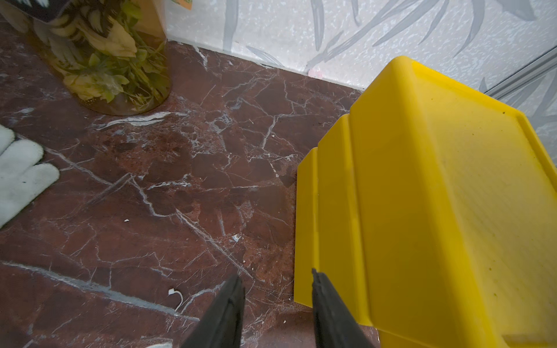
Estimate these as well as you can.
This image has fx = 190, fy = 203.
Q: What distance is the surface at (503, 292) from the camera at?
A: 10.9 centimetres.
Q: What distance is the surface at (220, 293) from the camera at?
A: 7.9 centimetres.
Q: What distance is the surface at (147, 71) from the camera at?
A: 27.6 centimetres.
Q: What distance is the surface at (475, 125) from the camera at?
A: 17.9 centimetres.
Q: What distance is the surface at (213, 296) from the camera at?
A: 25.0 centimetres.
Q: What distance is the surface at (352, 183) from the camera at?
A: 19.6 centimetres.
